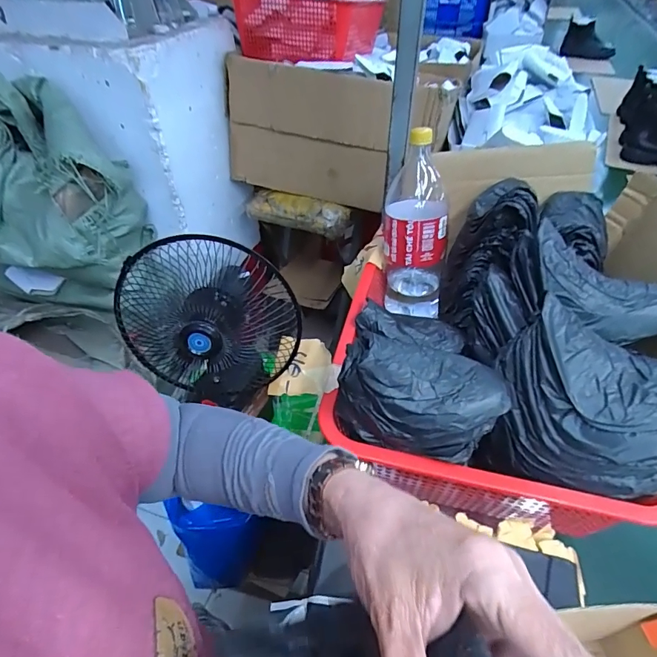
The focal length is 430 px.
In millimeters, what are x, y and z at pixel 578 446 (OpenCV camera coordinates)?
(228, 108, 389)

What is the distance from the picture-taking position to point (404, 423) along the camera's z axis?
1.335 feet

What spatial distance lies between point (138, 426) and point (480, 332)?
1.319ft

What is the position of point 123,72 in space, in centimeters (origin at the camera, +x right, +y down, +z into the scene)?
(-44.3, -55.4, 92.6)

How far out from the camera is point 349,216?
4.270 feet

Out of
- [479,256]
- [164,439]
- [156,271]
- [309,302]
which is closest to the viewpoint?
[164,439]

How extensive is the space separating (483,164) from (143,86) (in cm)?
74.9

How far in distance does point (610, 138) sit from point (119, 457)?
78.12 inches

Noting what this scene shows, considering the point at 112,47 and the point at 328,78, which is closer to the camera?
the point at 112,47

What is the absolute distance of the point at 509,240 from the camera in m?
0.54

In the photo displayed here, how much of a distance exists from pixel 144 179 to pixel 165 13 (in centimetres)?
42.7

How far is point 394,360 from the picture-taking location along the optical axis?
15.83 inches

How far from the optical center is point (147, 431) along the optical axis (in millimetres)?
288

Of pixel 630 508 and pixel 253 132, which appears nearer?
pixel 630 508

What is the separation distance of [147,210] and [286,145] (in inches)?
16.74

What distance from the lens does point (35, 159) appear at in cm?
96.0

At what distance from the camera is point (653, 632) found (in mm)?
315

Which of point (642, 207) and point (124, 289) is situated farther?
point (642, 207)

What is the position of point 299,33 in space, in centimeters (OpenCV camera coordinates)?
(-8.2, -85.1, 123.6)

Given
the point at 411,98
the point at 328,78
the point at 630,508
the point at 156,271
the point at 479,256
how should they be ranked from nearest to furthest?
the point at 630,508 → the point at 156,271 → the point at 479,256 → the point at 411,98 → the point at 328,78

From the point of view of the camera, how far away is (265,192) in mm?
1325

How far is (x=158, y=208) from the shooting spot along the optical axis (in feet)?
3.80

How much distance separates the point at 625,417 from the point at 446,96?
0.98m
